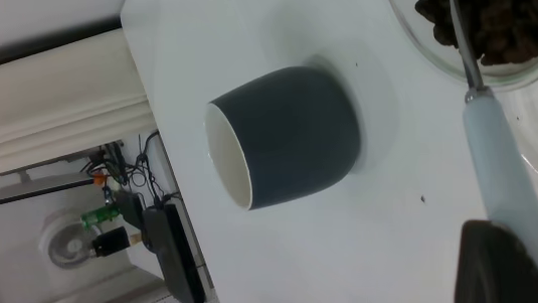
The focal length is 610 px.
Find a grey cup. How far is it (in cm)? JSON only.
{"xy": [293, 133], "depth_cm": 40.8}
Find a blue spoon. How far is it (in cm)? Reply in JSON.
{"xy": [499, 154], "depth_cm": 14.4}
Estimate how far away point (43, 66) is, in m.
1.00
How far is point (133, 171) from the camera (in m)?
1.96
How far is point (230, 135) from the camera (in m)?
0.43
